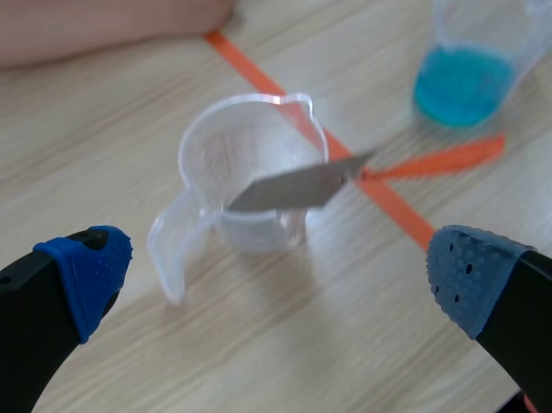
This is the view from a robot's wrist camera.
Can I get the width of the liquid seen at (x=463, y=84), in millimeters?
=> 71
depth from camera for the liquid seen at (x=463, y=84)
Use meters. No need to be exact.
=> 0.29
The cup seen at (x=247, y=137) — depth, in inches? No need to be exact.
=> 11
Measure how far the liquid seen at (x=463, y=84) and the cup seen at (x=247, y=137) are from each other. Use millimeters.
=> 178
